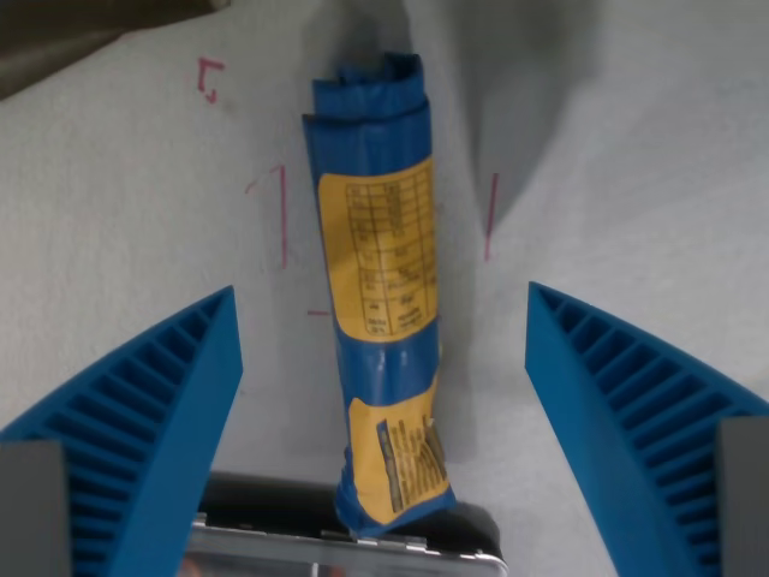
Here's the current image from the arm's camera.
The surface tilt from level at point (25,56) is 24 degrees.
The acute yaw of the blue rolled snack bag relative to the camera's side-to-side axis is 84 degrees.
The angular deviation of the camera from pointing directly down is 24 degrees.
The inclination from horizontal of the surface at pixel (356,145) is 29 degrees.
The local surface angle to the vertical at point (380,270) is 82 degrees.
